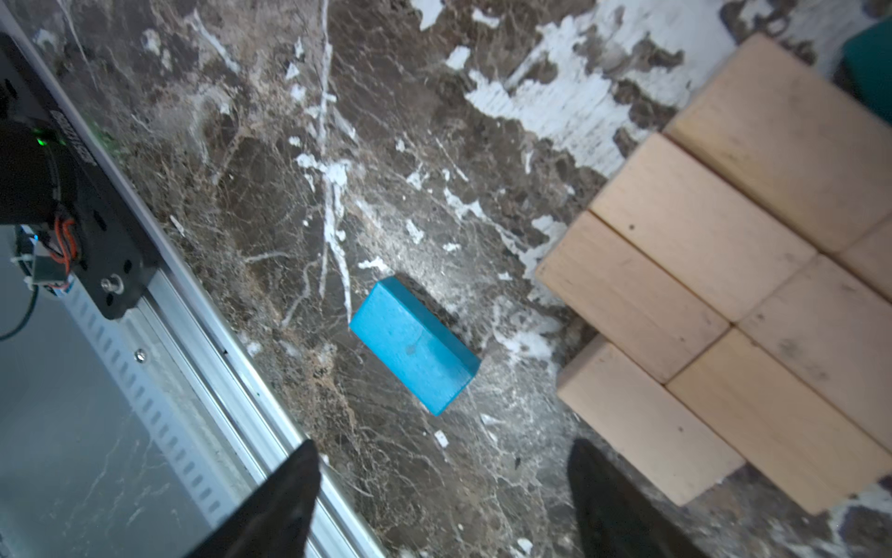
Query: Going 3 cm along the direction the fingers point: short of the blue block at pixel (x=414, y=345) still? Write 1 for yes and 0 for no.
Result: 1
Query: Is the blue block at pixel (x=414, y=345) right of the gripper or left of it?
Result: I'd say left.
